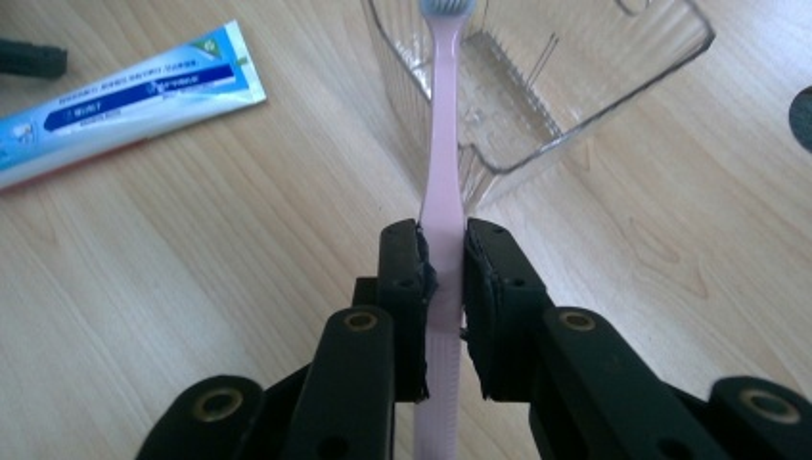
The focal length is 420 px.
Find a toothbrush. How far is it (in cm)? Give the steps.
Location: (443, 313)
Endpoints: (422, 229), (465, 230)
Span in the image = √((465 - 422)² + (230 - 229)²) = 43 px
Real span ≈ 1.0 cm
Depth = focal length × real span / span in the image = 420 × 1.0 / 43 = 9.8 cm
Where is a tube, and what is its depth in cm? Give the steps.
Location: (196, 81)
Endpoints: (107, 77), (133, 143)
Span in the image = √((133 - 107)² + (143 - 77)²) = 71 px
Real span ≈ 4.0 cm
Depth = focal length × real span / span in the image = 420 × 4.0 / 71 = 23.7 cm
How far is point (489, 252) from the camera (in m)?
0.09
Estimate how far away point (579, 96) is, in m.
0.26
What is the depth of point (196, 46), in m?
0.26
